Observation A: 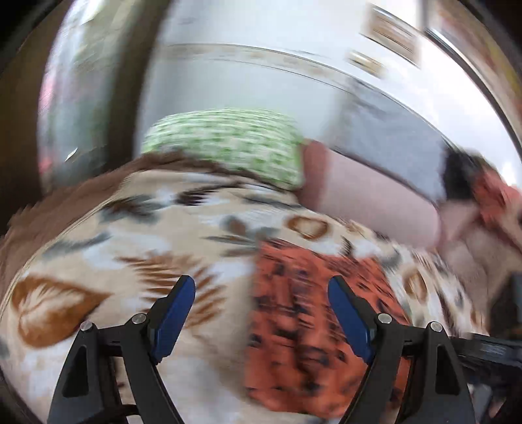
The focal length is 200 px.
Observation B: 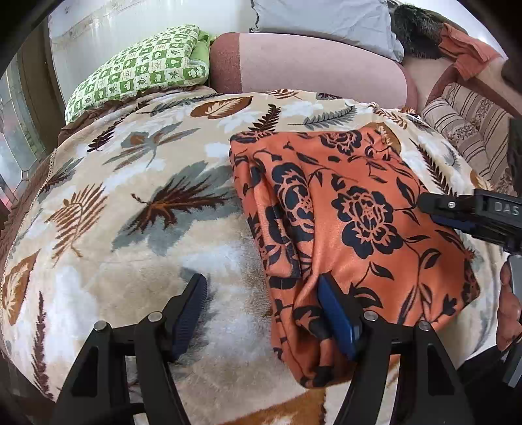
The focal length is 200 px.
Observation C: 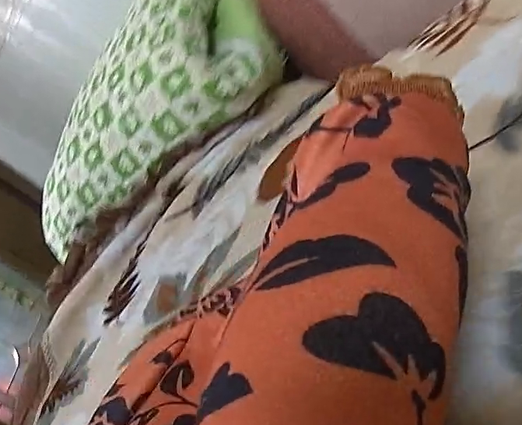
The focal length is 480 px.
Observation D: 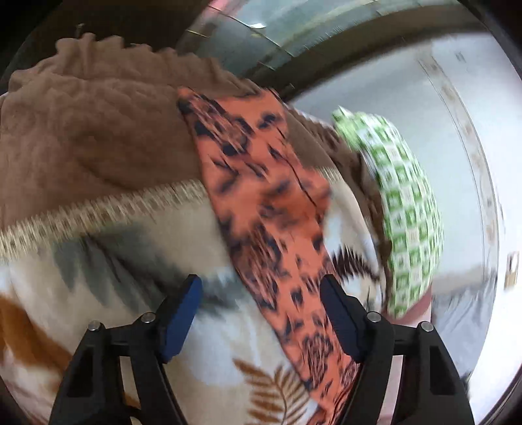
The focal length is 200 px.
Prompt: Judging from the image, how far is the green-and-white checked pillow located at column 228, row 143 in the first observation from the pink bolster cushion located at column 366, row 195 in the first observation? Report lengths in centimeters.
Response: 50.6

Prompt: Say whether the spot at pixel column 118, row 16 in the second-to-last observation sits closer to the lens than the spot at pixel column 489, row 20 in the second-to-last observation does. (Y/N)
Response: N

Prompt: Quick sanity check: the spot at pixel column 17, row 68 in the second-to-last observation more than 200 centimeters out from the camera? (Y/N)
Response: N

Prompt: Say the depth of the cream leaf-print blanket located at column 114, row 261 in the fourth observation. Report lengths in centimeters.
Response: 8.3

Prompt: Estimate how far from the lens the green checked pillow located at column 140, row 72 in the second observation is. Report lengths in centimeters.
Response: 34.9

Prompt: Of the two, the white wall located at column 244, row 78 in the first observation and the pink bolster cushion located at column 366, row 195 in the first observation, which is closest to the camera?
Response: pink bolster cushion

